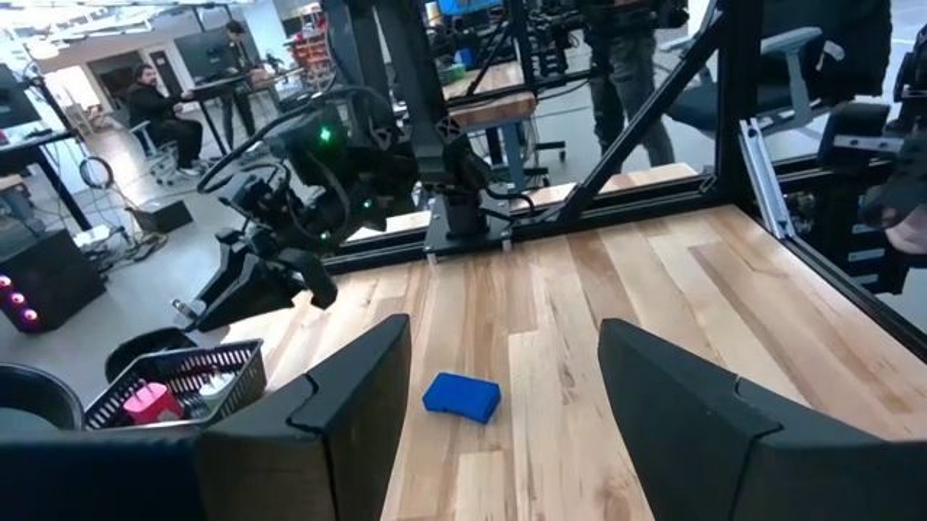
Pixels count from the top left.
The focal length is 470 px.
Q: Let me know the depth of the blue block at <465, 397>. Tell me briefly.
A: From the lens, the blue block at <465, 397> is about 40.4 cm away.
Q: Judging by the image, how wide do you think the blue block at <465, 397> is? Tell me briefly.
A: The real-world width of the blue block at <465, 397> is close to 3.4 cm.
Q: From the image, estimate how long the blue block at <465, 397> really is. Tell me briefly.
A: A ruler laid along the blue block at <465, 397> would read about 6.2 cm.
